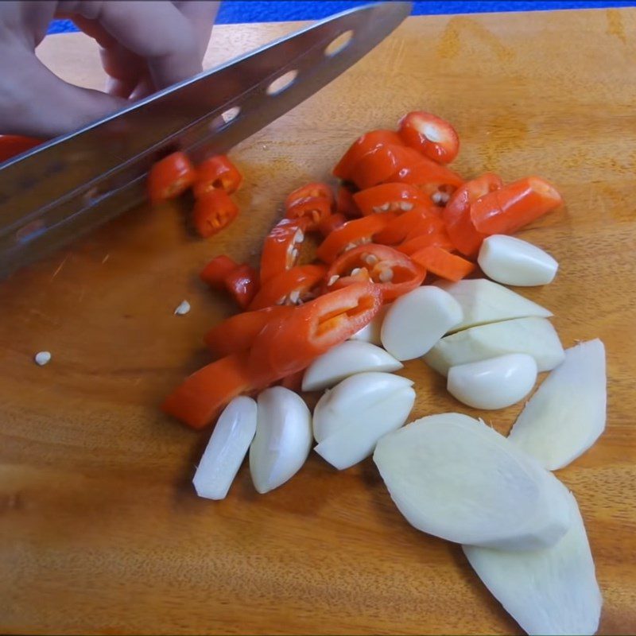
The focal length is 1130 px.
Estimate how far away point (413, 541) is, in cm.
29.5
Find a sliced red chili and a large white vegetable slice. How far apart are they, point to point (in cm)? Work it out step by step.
Sliced red chili: pixel (311, 331), depth ≈ 30.8 cm
Large white vegetable slice: pixel (471, 484), depth ≈ 29.1 cm
Offset in the image plane ≈ 5.7 cm
Depth offset = 30.8 − 29.1 = 1.7 cm
Straight-line distance = √(offset in the image plane² + depth offset²) = √(5.7² + 1.7²) = 5.9 cm
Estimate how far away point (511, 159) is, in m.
0.37
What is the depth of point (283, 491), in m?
0.31
